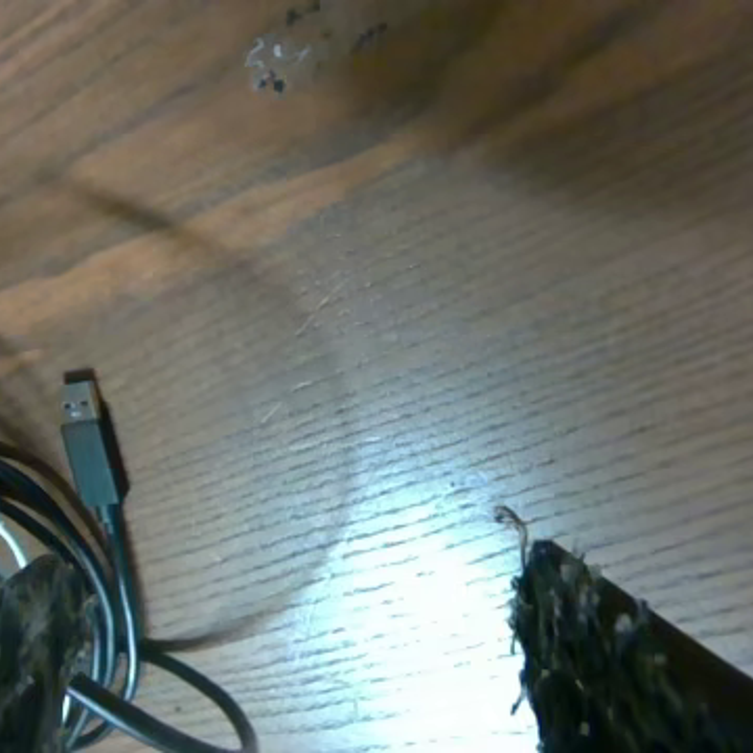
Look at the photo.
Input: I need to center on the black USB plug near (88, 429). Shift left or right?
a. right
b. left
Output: b. left
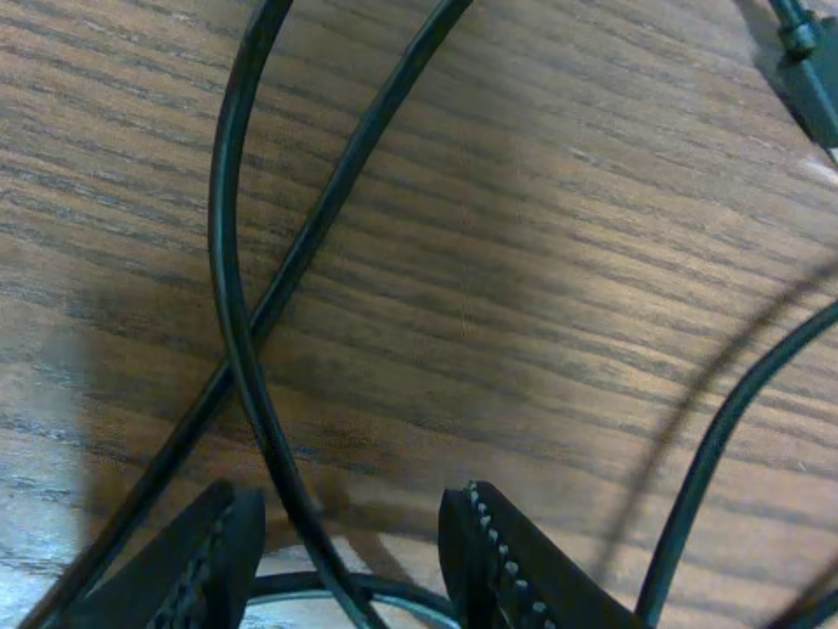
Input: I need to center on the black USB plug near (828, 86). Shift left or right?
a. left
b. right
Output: b. right
